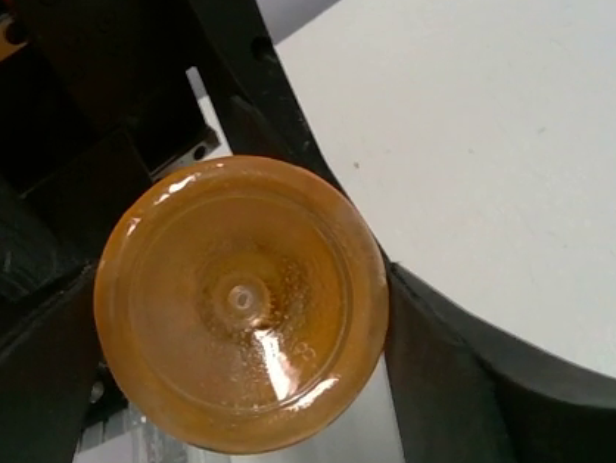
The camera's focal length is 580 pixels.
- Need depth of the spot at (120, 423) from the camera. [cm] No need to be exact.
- 50 centimeters, roughly.
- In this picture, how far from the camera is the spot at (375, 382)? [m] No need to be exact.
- Around 0.40 meters.
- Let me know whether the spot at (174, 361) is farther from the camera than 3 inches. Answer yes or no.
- yes
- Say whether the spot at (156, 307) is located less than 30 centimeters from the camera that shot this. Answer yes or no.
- yes
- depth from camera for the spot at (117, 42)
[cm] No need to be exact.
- About 16 centimeters.
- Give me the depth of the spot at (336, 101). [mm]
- Roughly 571 millimeters from the viewpoint.
